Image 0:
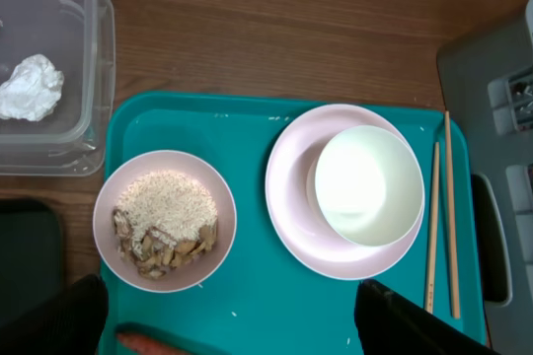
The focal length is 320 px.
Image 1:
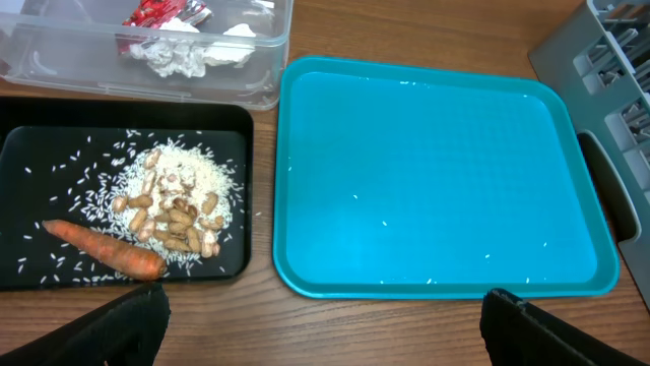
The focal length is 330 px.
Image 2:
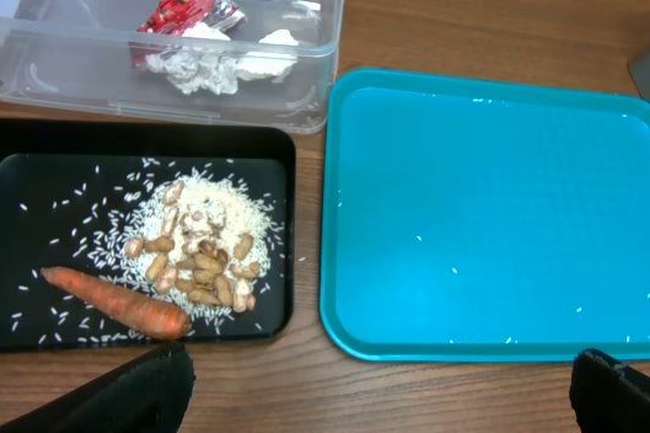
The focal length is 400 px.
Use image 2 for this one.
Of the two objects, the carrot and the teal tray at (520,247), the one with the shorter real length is the carrot.
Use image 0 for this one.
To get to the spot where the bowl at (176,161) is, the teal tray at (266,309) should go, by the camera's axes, 0.086 m to the left, 0.149 m up and 0.033 m back.
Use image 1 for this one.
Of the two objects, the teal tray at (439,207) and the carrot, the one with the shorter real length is the carrot.
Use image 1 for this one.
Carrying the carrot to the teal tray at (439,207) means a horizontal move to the right in the frame.
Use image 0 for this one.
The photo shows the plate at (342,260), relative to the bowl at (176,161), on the right.
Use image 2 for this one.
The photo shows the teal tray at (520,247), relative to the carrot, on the right.
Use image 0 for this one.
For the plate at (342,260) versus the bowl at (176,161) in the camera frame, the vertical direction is down.
